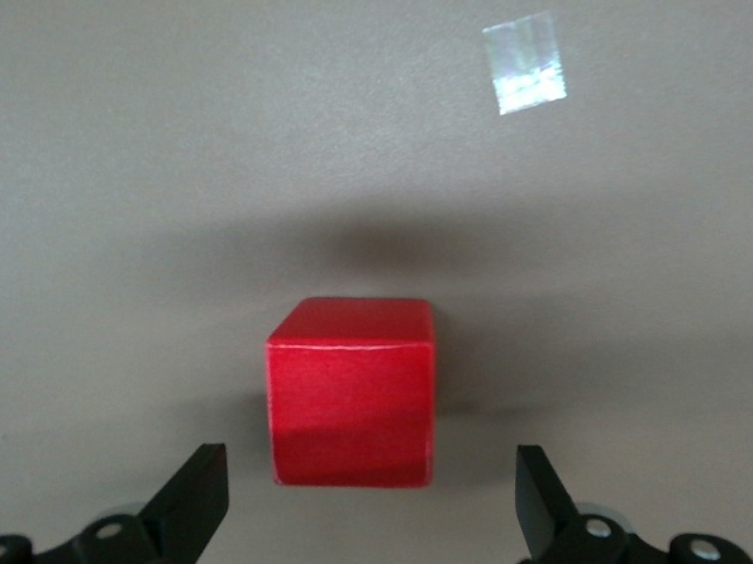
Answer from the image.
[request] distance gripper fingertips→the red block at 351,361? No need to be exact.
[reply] 2in
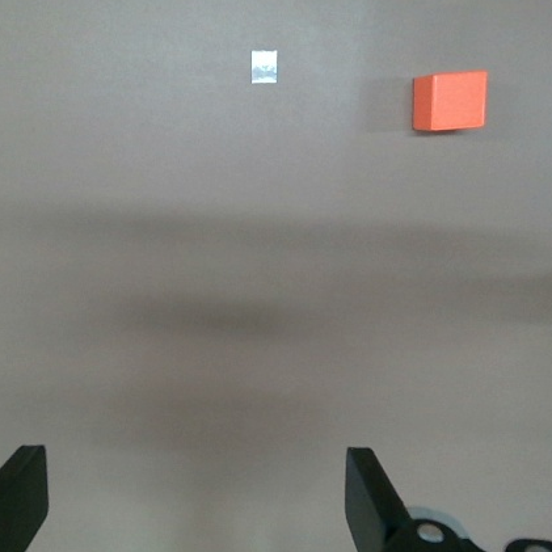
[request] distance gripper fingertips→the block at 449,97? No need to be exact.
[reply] 16in
